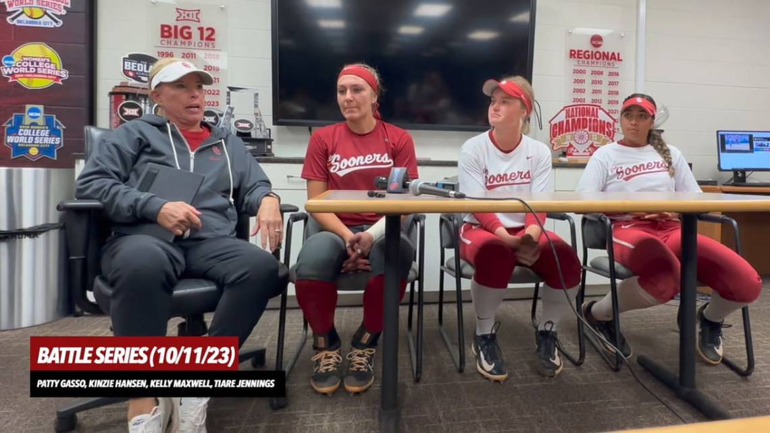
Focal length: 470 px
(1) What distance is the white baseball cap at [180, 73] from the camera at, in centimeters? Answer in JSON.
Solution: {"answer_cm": 154.9}
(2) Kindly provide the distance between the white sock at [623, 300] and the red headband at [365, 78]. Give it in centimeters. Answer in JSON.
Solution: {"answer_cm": 138.0}
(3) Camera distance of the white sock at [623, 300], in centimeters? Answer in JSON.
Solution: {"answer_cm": 194.5}
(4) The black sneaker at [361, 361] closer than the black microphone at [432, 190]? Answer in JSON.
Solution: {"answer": false}
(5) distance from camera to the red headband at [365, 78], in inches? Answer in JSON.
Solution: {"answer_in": 70.1}
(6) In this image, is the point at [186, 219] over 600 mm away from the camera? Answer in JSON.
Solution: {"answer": true}
